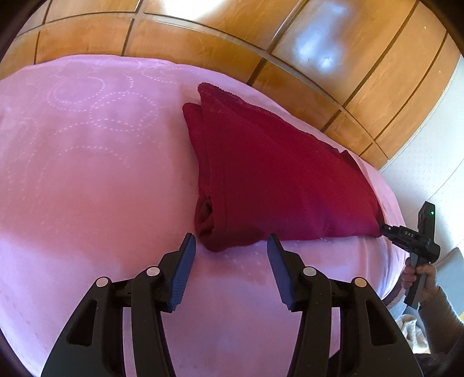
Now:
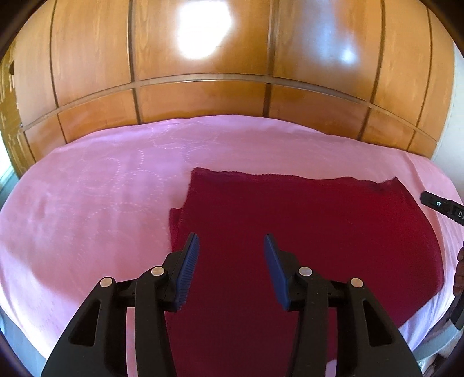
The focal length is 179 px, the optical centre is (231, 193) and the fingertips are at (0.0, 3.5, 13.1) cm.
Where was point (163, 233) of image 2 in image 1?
[163, 156]
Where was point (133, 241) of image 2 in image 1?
[125, 160]
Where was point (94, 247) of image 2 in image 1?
[67, 164]
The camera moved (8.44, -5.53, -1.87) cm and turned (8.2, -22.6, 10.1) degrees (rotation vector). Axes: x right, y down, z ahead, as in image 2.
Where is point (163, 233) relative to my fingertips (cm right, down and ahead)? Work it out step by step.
Same point in image 1: (163, 156)
Lens distortion: small
Corrected for the turn = (163, 156) rotated by (-8.2, 22.6, -10.1) degrees = (234, 189)
Disparity in x = 234 - 163 = 71 px
Pixels from centre = 234 - 231 = 3 px
Depth = (focal length * move right - pixels from centre * move ahead) / disparity = (179 * 8.44 - 3 * (-1.87)) / 71 = (1510.76 - (-5.61)) / 71 = 1516.37 / 71 = 21.4 cm
Right of the camera: about -8.7 cm
Down from the camera: about 5.1 cm
Offset = (right, down, depth) - fingertips = (-8.7, 5.1, 21.4) - (0.0, 3.5, 13.1) = (-8.7, 1.6, 8.3) cm
Would closing now pinch that exact spot? no
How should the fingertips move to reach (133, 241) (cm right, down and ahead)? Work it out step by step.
Same point in image 1: (125, 160)
Lens distortion: noticeable, but triangulation still works here
Corrected for the turn = (125, 160) rotated by (-8.2, 22.6, -10.1) degrees = (205, 199)
Disparity in x = 205 - 133 = 72 px
Pixels from centre = 205 - 231 = -26 px
Depth = (focal length * move right - pixels from centre * move ahead) / disparity = (179 * 8.44 - (-26) * (-1.87)) / 72 = (1510.76 - 48.62) / 72 = 1462.14 / 72 = 20.3 cm
Right of the camera: about -12.7 cm
Down from the camera: about 6.3 cm
Offset = (right, down, depth) - fingertips = (-12.7, 6.3, 20.3) - (0.0, 3.5, 13.1) = (-12.7, 2.8, 7.2) cm
Would closing now pinch that exact spot? no
